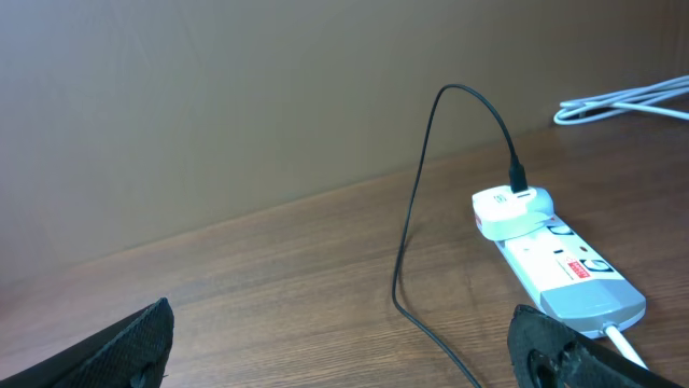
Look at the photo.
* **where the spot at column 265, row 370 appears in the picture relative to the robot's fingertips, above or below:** below
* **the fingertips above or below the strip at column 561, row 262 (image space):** below
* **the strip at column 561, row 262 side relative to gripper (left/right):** right
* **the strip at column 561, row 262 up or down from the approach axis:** down
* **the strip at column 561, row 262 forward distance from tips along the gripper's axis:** 17.3cm
